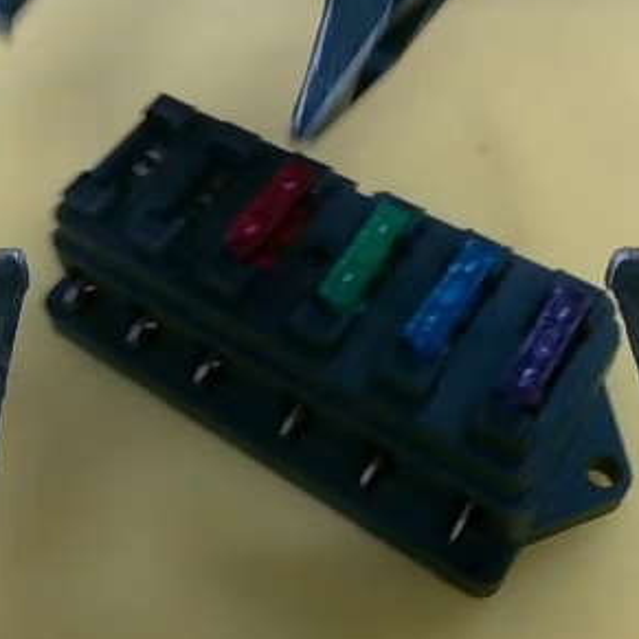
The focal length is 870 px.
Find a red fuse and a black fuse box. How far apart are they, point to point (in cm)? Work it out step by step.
Red fuse: at (268, 222), depth ≈ 14.1 cm
Black fuse box: at (391, 359), depth ≈ 12.4 cm
Gap in the image plane ≈ 2.6 cm
Depth gap = 14.1 − 12.4 = 1.7 cm
Straight-line distance = √(gap in the image plane² + depth gap²) = √(2.6² + 1.7²) = 3.1 cm
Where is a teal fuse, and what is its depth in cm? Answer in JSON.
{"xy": [361, 264], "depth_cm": 13.4}
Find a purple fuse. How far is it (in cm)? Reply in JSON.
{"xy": [567, 308], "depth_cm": 12.6}
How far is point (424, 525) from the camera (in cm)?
12.9
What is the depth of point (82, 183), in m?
0.15
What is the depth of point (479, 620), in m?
0.12
